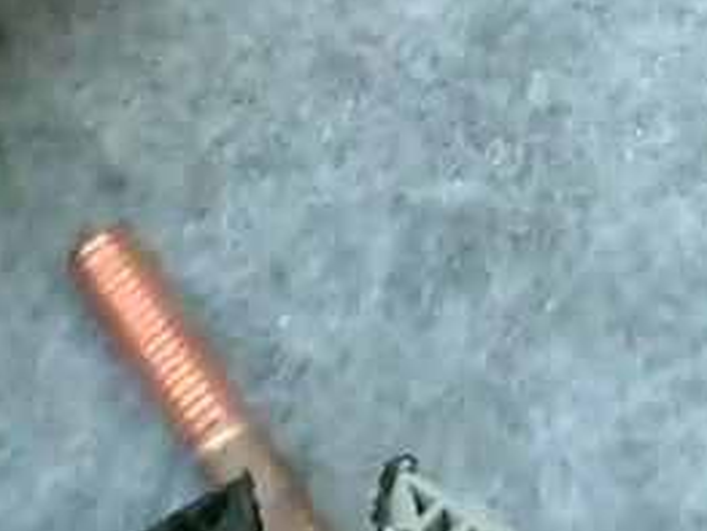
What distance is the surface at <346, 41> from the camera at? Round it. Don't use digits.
Six inches.
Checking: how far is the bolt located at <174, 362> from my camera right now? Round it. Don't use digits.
Six inches.
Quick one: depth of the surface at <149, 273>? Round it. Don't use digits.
Six inches.
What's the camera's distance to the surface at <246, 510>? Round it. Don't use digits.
Five inches.
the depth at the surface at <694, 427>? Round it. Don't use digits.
Six inches.
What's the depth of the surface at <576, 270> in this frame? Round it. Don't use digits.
Six inches.
